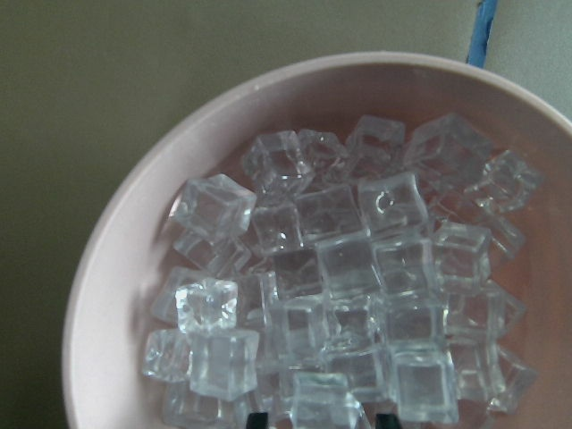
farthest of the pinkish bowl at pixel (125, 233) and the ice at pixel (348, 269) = the ice
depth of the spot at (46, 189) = 217 mm
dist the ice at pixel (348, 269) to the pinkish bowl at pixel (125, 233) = 87 mm
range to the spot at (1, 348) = 222 mm
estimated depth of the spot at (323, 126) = 177 mm
